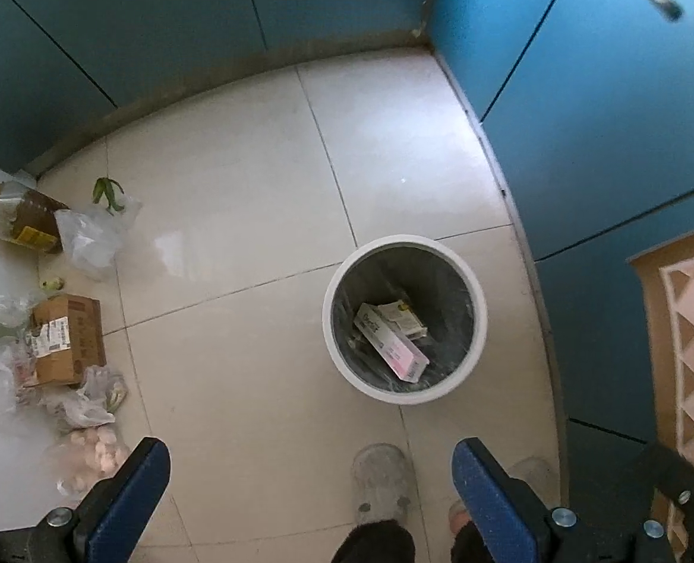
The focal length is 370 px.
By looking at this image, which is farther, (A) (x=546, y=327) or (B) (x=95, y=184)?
(B) (x=95, y=184)

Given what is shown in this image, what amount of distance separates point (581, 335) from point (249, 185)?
2.529 feet

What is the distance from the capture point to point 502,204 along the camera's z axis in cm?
81.6

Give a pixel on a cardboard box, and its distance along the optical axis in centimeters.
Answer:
(64, 342), 60.1 centimeters

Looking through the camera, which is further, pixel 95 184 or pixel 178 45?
pixel 95 184

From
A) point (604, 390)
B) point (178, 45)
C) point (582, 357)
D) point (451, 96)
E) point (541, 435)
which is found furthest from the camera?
point (451, 96)

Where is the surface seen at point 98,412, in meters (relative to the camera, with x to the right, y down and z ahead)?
(-0.561, 0.283, 0.640)

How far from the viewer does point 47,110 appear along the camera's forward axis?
1.920 feet

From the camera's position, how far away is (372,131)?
0.838 meters

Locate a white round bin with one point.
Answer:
(478, 313)

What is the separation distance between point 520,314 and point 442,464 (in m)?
0.386

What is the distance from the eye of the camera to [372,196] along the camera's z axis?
2.659 ft

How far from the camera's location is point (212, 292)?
0.767 metres

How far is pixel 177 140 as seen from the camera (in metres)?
0.829

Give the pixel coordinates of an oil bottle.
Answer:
[21, 215]

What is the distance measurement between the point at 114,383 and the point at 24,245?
0.440m

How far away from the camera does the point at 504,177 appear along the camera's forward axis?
0.722 metres

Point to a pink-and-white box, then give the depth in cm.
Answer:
(392, 344), 59.4 cm

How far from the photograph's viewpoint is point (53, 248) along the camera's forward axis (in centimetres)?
75.1

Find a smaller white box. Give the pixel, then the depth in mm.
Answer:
(403, 316), 686 mm

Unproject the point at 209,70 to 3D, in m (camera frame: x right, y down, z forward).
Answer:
(-0.325, -0.555, 0.765)

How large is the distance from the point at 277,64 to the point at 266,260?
0.547 m
